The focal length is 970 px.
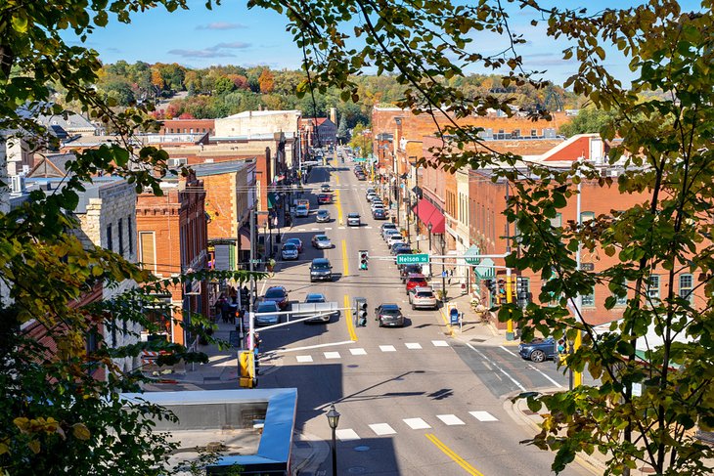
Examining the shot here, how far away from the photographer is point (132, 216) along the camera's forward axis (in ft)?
136

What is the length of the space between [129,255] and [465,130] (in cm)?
3376

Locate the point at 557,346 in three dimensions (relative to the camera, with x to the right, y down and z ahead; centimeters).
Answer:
(936, 508, 4550)

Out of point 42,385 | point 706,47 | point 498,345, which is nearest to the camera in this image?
point 706,47

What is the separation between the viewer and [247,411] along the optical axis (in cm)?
2408

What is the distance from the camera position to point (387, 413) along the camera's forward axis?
120 ft

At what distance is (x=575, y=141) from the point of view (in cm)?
6588

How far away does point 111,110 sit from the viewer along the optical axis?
9.80 metres

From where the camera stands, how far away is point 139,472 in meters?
10.0

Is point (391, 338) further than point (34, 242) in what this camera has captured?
Yes

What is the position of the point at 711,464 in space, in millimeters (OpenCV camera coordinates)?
(10763, 6888, 29516)

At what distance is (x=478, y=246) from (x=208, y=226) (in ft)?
66.1

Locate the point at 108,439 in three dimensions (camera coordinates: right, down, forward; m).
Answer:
(-2.38, 1.93, 9.30)

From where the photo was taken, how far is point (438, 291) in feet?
220

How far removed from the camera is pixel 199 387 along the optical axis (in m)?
41.5

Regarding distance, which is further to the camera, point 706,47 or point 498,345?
point 498,345

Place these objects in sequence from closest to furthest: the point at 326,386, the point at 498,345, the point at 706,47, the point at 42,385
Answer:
the point at 706,47
the point at 42,385
the point at 326,386
the point at 498,345

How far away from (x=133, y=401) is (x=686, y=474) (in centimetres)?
1588

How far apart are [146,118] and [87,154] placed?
281cm

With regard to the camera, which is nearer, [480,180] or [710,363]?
[710,363]

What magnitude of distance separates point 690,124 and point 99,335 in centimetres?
639

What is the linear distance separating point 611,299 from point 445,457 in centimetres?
2341

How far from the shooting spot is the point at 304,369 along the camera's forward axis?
4481 cm
